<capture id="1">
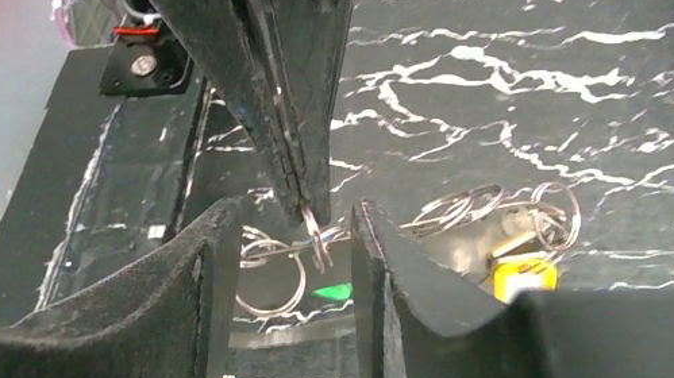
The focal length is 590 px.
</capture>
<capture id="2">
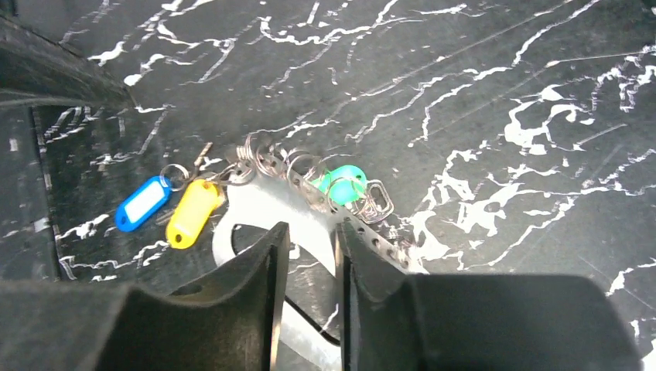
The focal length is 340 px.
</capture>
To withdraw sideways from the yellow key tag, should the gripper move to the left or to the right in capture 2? right
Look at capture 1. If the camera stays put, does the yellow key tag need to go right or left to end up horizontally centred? left
